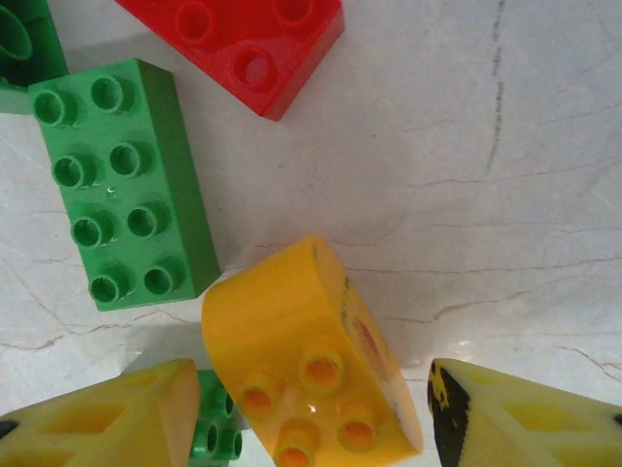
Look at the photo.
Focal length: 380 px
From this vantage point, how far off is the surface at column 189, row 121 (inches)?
4.4

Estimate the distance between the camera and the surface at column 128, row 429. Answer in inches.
2.4

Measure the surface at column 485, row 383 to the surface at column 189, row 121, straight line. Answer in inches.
4.0

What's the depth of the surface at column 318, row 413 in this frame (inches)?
3.4

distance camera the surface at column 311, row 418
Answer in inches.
3.4

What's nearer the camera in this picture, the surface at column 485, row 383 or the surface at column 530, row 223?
surface at column 485, row 383

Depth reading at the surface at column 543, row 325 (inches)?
4.5

